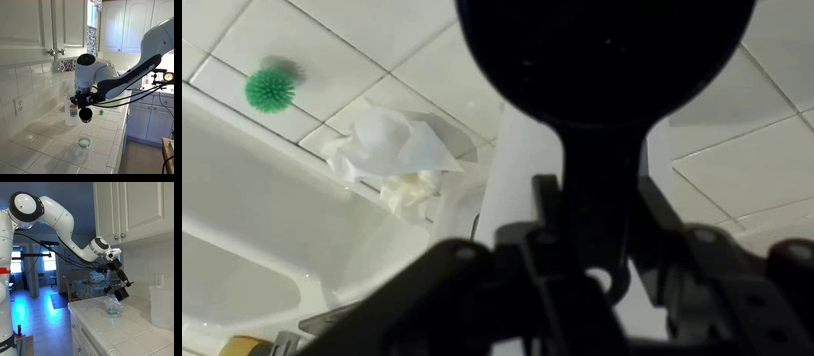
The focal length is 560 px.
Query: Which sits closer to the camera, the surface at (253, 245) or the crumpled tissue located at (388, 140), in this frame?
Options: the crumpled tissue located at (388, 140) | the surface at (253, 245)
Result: the crumpled tissue located at (388, 140)
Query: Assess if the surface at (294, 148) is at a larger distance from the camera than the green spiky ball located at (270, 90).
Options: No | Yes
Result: Yes
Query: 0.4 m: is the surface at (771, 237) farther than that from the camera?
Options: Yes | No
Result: Yes
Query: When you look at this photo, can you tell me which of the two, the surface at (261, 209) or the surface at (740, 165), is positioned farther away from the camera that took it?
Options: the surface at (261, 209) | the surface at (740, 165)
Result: the surface at (261, 209)
